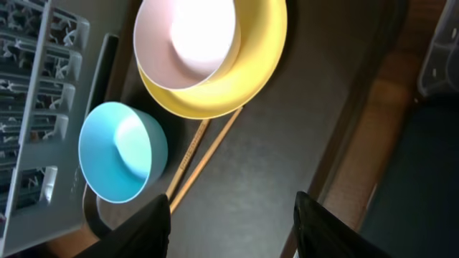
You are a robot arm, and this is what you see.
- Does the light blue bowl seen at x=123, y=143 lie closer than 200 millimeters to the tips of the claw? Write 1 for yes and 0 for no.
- 0
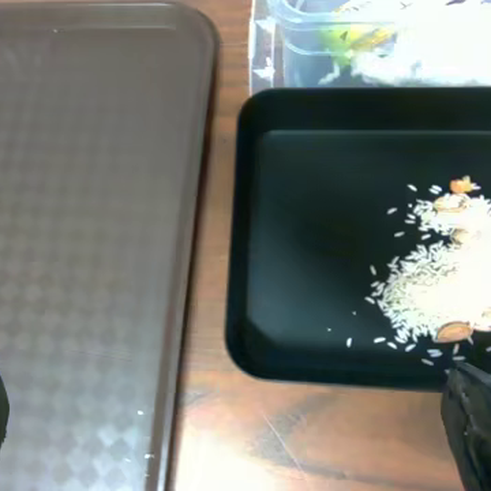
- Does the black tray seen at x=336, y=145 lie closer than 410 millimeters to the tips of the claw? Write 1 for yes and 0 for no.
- 1
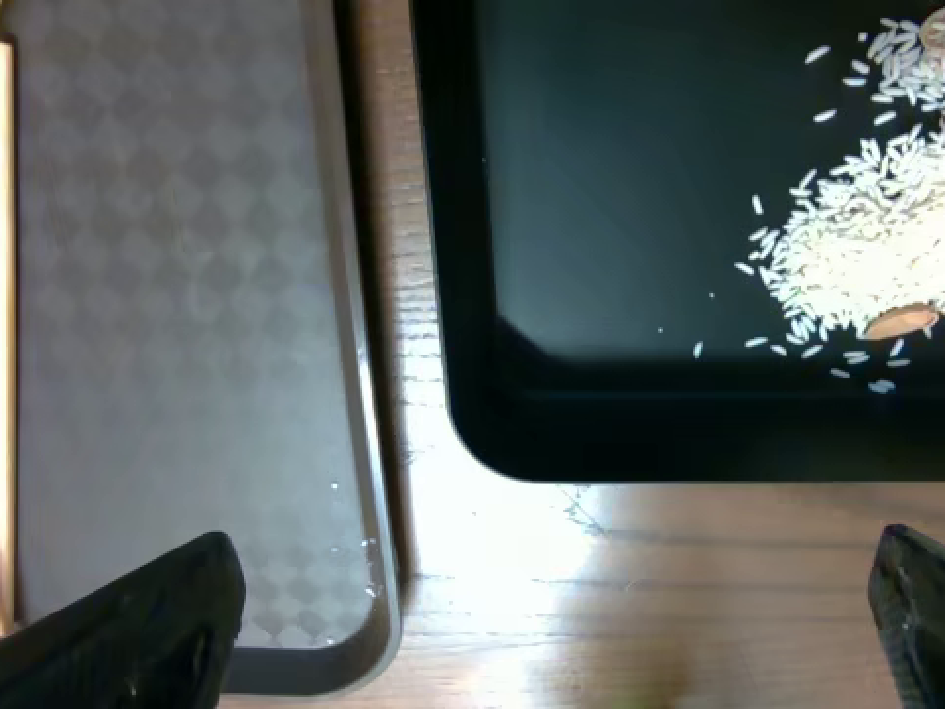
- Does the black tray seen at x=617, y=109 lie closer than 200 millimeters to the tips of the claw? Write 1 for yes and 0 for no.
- 1
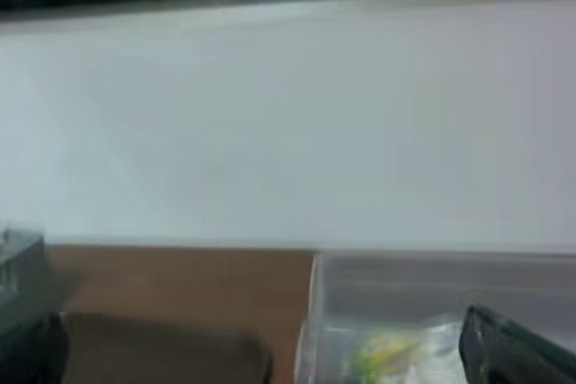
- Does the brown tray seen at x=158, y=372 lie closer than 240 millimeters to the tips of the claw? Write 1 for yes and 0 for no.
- 0
